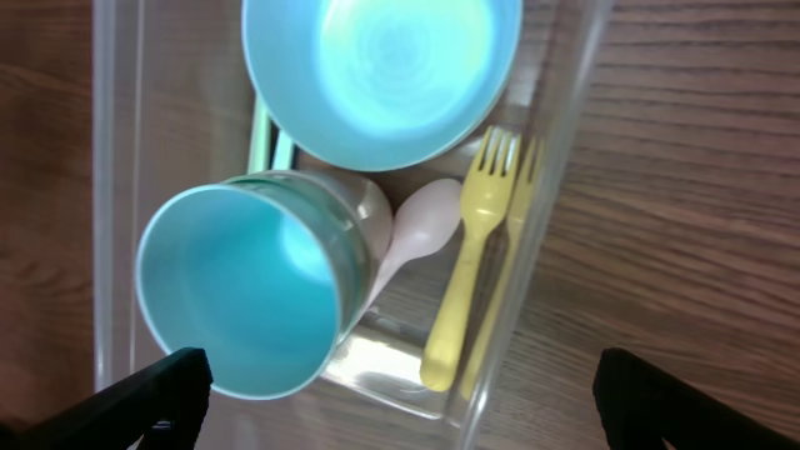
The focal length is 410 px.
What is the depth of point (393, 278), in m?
0.255
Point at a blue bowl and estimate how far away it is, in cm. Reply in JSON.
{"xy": [379, 74], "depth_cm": 20.9}
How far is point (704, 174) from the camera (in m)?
0.196
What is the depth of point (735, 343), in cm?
20.6
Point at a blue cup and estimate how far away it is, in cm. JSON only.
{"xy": [251, 274], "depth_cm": 18.1}
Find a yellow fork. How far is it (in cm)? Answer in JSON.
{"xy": [488, 188], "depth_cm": 21.4}
